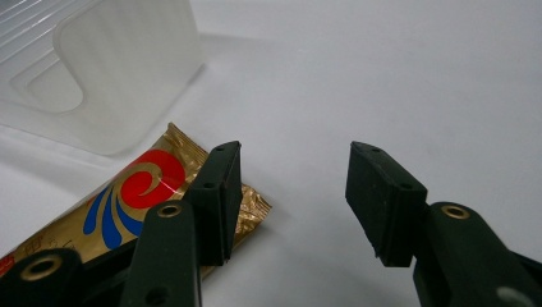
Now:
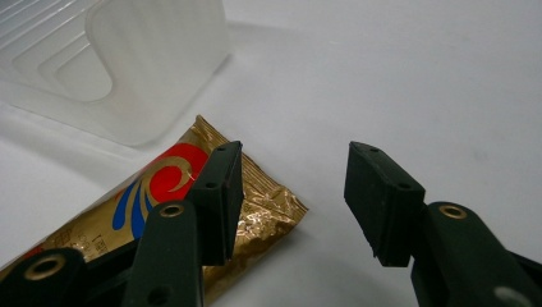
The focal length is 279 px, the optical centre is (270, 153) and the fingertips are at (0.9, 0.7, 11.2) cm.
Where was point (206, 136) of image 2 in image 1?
[178, 142]
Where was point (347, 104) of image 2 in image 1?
[314, 107]
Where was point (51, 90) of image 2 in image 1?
[23, 103]
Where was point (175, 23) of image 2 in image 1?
[146, 36]
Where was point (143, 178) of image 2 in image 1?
[115, 184]
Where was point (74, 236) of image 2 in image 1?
[45, 242]
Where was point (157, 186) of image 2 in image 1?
[128, 191]
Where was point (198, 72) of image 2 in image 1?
[172, 82]
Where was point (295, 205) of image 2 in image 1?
[260, 203]
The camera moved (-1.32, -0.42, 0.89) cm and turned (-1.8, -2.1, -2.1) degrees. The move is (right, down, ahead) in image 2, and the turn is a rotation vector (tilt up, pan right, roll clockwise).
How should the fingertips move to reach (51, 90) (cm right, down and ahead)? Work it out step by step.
Same point in image 1: (23, 103)
Lens distortion: small
Corrected for the turn = (23, 103) rotated by (1.8, 2.1, 2.1) degrees = (41, 87)
Shift in x = 41 - 51 = -10 px
Pixels from centre = 41 - 270 = -229 px
Depth = (focal length * move right - pixels from centre * move ahead) / shift = (279 * (-1.32) - (-229) * 0.89) / (-10) = (-368.28 - (-203.81)) / (-10) = -164.47 / (-10) = 16.4 cm
Right of the camera ≈ -13.0 cm
Down from the camera ≈ -3.8 cm
From the fingertips = (right, down, depth) - fingertips = (-13.0, -3.8, 16.4) - (0.9, 0.7, 11.2) = (-13.9, -4.5, 5.2) cm
Between the fingers? no
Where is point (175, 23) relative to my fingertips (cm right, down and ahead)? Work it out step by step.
Same point in image 1: (146, 36)
Lens distortion: small, but there's too little parallax to triangulate reliably
Depth by eye ≈ 17.8 cm
Right of the camera = (x - centre x) * depth / focal length = (175 - 270) * 17.8 / 279 = -6.1 cm
Down from the camera = (y - centre y) * depth / focal length = (23 - 153) * 17.8 / 279 = -8.3 cm
From the fingertips = (right, down, depth) - fingertips = (-6.1, -8.3, 17.8) - (0.9, 0.7, 11.2) = (-7.0, -9.0, 6.6) cm
Between the fingers? no
